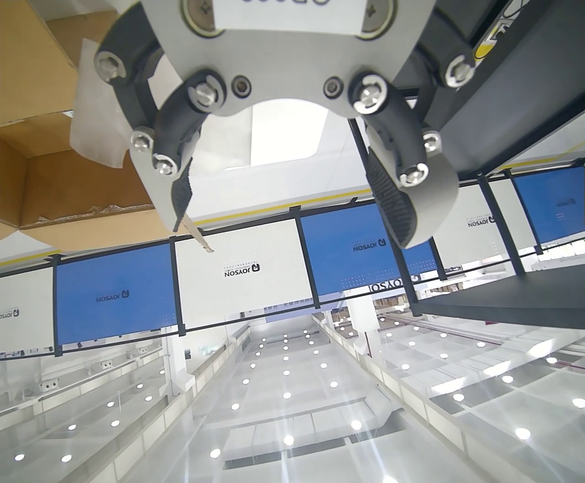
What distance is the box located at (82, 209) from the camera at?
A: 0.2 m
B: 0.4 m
B
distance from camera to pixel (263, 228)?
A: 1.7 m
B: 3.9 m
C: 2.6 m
C
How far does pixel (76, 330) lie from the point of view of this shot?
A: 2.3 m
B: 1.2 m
A
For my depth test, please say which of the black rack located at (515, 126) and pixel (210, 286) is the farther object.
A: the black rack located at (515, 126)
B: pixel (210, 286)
B
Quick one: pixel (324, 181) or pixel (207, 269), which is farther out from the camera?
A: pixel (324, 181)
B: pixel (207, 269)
B
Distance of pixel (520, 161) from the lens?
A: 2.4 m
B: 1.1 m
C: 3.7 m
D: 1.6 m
A
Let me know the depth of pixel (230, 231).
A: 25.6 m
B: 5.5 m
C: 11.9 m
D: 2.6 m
D
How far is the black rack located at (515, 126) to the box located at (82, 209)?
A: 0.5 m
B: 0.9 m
B
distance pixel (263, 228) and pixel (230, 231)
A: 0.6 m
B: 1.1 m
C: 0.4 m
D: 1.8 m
C
